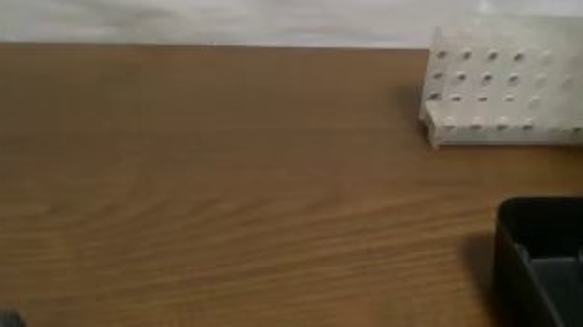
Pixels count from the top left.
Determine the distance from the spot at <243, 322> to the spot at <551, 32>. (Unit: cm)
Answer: 32.4 centimeters
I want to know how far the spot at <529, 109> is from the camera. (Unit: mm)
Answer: 483 millimeters
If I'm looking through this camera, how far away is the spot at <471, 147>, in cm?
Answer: 48.7 centimeters
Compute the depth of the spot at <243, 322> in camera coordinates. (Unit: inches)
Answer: 12.9 inches
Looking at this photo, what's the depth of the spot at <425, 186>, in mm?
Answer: 438 millimeters
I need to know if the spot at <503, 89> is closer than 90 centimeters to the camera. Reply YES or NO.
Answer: YES
